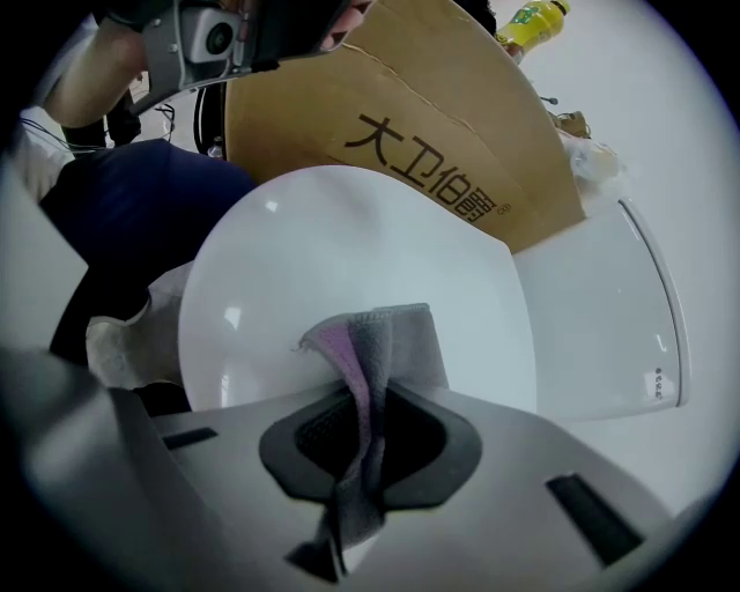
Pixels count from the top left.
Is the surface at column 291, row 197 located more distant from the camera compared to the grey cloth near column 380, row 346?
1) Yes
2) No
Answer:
1
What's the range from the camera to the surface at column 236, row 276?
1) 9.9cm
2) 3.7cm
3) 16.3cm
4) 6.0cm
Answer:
1
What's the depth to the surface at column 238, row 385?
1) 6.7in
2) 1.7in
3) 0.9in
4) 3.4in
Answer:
4
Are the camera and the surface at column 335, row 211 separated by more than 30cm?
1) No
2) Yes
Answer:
1
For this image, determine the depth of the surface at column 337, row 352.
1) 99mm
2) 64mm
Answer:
1
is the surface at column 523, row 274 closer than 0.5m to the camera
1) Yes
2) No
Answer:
1
